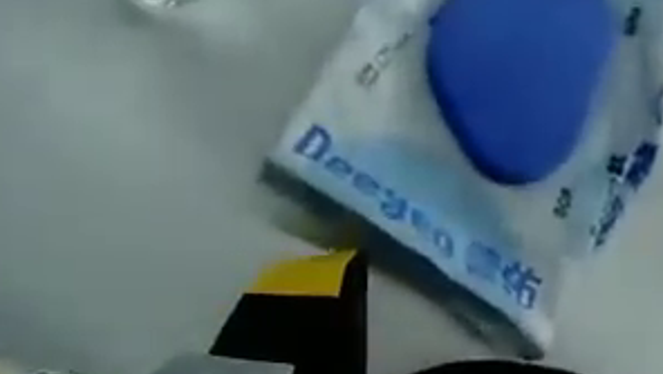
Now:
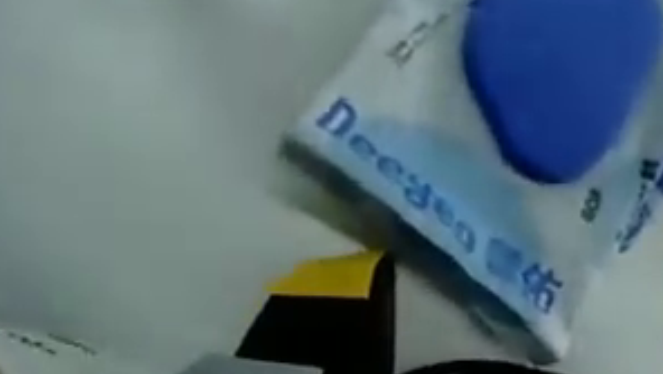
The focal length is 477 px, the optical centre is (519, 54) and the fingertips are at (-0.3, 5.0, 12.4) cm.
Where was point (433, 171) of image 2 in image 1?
[407, 184]
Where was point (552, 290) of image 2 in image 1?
[532, 286]
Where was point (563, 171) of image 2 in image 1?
[531, 173]
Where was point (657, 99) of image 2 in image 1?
[618, 96]
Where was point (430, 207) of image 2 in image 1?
[407, 217]
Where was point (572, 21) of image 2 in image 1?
[529, 29]
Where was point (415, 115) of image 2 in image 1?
[385, 132]
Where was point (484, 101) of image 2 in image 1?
[451, 114]
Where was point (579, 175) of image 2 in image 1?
[547, 176]
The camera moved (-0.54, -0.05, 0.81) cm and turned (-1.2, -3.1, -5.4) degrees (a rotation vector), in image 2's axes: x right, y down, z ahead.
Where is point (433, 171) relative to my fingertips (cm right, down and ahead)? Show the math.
Same point in image 1: (407, 184)
Lens distortion: too large to triangulate
Depth by eye ~ 13.9 cm
Right of the camera = (x - centre x) * depth / focal length = (433 - 519) * 13.9 / 477 = -2.5 cm
Down from the camera = (y - centre y) * depth / focal length = (171 - 54) * 13.9 / 477 = 3.4 cm
Offset = (right, down, depth) - fingertips = (-2.5, 3.4, 13.9) - (-0.3, 5.0, 12.4) = (-2.2, -1.6, 1.5) cm
Between the fingers? maybe
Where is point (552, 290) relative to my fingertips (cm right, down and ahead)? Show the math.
Same point in image 1: (532, 286)
Lens distortion: too large to triangulate
Depth by eye ~ 13.6 cm
Right of the camera ~ 1.0 cm
Down from the camera ~ 7.4 cm
Offset = (right, down, depth) - fingertips = (1.0, 7.4, 13.6) - (-0.3, 5.0, 12.4) = (1.3, 2.4, 1.2) cm
Between the fingers? no
